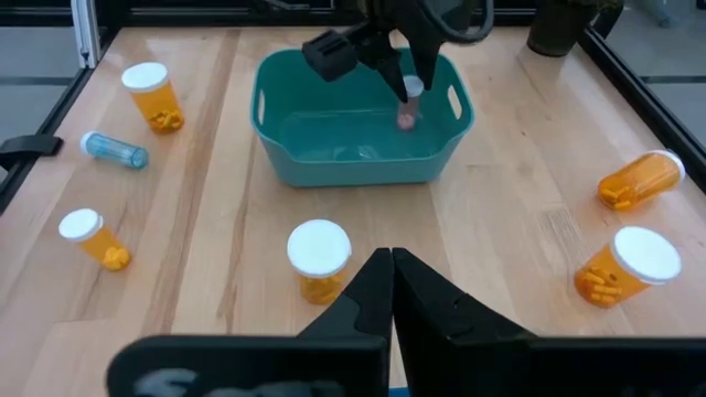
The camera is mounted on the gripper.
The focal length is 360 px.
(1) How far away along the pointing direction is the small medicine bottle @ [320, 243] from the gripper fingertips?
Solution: Roughly 13.3 centimeters.
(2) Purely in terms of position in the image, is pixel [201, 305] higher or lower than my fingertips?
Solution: In the image, pixel [201, 305] appears lower than the fingertips.
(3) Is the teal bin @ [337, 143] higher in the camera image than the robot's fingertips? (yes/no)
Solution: Yes.
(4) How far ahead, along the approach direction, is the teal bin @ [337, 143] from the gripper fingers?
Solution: Close to 31.0 centimeters.
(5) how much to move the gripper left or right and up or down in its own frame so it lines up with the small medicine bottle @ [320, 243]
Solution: The gripper should go 3.5 centimeters to the left and 6.3 centimeters down.
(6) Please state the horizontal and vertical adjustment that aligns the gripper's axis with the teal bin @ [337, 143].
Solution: The alignment correction needed for the teal bin @ [337, 143] in the gripper's frame is 3.1 centimeters to the left and 2.8 centimeters down.
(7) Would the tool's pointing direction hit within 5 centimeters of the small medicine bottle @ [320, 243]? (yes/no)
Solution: No
